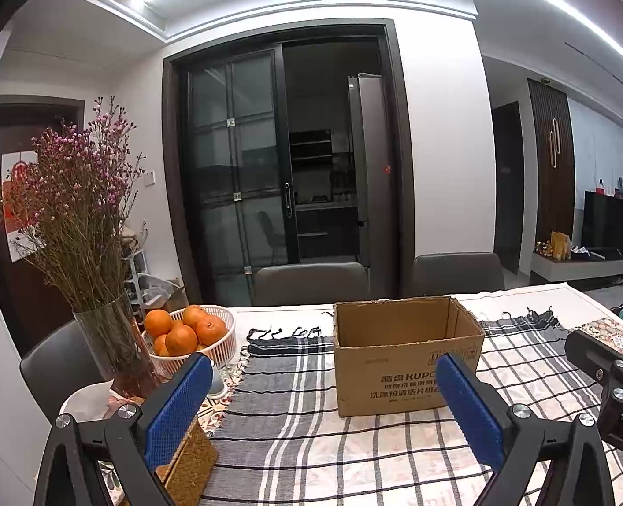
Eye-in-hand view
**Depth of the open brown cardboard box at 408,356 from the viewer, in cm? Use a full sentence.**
The distance from the camera to the open brown cardboard box at 408,356 is 34.6 cm.

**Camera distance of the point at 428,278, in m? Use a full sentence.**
From the lens, the point at 428,278 is about 0.853 m away.

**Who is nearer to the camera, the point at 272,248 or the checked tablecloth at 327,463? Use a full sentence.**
Between the checked tablecloth at 327,463 and the point at 272,248, the nearer to the camera turns out to be the checked tablecloth at 327,463.

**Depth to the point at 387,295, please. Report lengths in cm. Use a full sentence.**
The point at 387,295 sits 196.4 cm from the camera.

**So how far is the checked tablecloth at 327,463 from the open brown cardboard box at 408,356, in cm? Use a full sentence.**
The distance separating the checked tablecloth at 327,463 and the open brown cardboard box at 408,356 is roughly 20.1 cm.

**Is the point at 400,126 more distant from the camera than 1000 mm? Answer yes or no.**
Yes.

